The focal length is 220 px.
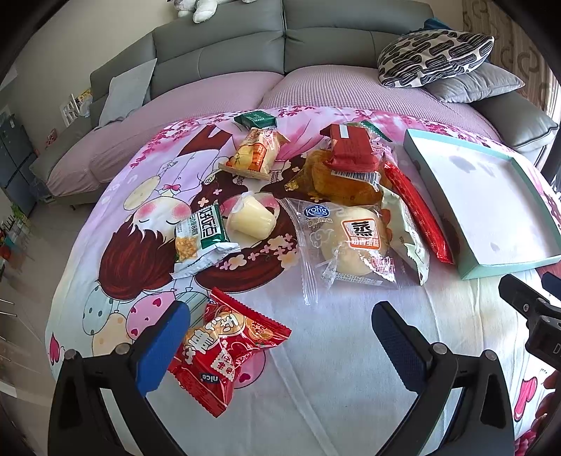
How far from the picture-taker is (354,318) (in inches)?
6.20

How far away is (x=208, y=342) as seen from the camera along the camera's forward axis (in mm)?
120

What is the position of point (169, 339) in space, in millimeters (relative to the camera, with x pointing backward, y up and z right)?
(-82, -45, -51)

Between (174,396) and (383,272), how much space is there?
0.203 m

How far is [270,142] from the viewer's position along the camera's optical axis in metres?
0.263

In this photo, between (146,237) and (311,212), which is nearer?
(311,212)

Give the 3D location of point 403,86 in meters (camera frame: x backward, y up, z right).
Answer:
(-0.406, 0.430, 0.342)

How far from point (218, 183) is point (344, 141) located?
164 mm

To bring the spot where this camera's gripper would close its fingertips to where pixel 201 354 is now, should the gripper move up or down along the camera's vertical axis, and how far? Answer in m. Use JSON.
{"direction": "down", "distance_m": 0.036}

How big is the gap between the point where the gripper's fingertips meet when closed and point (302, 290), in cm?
5.1

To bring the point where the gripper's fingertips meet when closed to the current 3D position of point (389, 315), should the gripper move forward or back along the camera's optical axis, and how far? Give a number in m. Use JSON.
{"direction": "back", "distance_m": 0.041}

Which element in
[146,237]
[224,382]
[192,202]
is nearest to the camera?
[224,382]

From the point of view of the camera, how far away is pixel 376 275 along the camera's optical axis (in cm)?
15.9

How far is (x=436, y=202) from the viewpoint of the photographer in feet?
0.658

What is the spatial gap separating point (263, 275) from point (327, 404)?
122 mm

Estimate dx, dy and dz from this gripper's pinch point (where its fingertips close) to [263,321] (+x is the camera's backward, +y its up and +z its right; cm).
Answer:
(-2.1, -2.4, -1.2)

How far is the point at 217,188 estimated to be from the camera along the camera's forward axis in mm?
262

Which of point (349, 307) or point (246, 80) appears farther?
point (246, 80)

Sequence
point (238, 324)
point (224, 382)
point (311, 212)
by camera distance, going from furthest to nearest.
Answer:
point (311, 212) > point (238, 324) > point (224, 382)

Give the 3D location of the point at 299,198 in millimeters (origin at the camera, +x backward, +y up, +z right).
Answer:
(-237, 48, 23)

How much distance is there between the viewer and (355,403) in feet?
0.388

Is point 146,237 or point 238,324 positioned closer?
point 238,324

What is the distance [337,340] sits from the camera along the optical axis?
0.492 ft

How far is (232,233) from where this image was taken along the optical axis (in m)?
0.219

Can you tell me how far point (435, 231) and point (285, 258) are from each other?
0.141 metres

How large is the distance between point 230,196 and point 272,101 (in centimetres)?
38.0

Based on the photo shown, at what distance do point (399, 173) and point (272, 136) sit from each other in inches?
6.60
